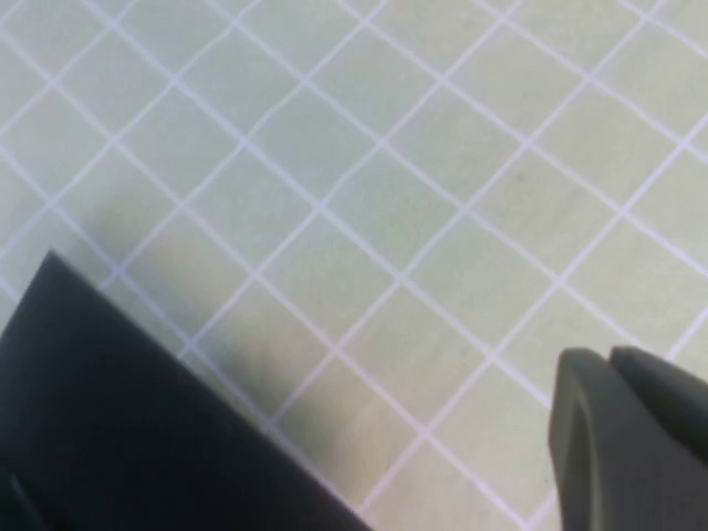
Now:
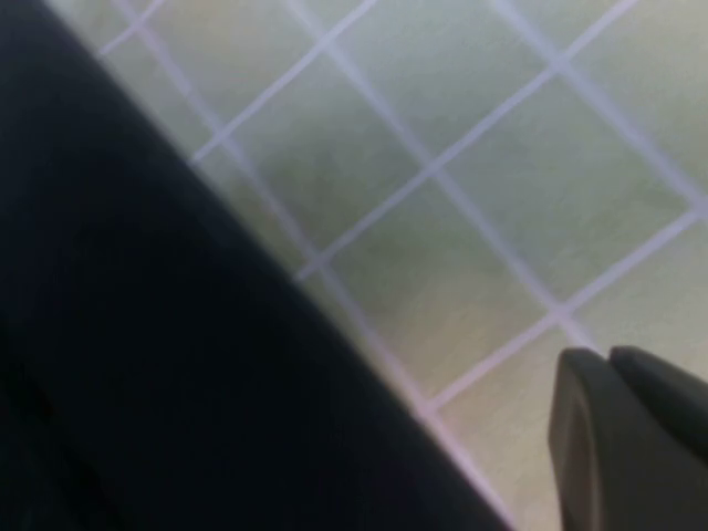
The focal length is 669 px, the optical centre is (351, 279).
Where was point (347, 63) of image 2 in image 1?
[272, 289]
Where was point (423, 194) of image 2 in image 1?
[333, 369]
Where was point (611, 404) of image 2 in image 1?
on the gripper
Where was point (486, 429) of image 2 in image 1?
[395, 519]
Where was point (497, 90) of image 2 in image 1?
[369, 299]
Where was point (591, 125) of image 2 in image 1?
[428, 317]
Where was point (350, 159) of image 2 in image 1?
[282, 352]
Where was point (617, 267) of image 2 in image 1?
[456, 402]
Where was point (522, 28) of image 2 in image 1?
[379, 261]
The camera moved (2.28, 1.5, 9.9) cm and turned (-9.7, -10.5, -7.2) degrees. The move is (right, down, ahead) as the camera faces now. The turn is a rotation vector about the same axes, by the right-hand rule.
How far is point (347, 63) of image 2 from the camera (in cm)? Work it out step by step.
Match in image 1: (272, 289)
Lens distortion: small
Without the rotation = (272, 289) rotated by (9.7, 10.5, 7.2) degrees = (401, 173)
Shift in y = 173 - 63 = 110 px
Pixels from centre = 173 - 279 = -106 px
Depth = (focal length × move down - pixels from centre × move ahead) / shift = (669 × 1.5 - (-106) × 9.9) / 110 = (1003.5 - (-1049.4)) / 110 = 2052.9 / 110 = 18.7 cm
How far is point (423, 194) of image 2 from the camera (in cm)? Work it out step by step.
Match in image 1: (333, 369)
Lens distortion: small
Without the rotation = (333, 369) rotated by (9.7, 10.5, 7.2) degrees = (452, 260)
Shift in y = 260 - 194 = 66 px
Pixels from centre = 260 - 279 = -19 px
Depth = (focal length × move down - pixels from centre × move ahead) / shift = (669 × 1.5 - (-19) × 9.9) / 66 = (1003.5 - (-188.1)) / 66 = 1191.6 / 66 = 18.1 cm
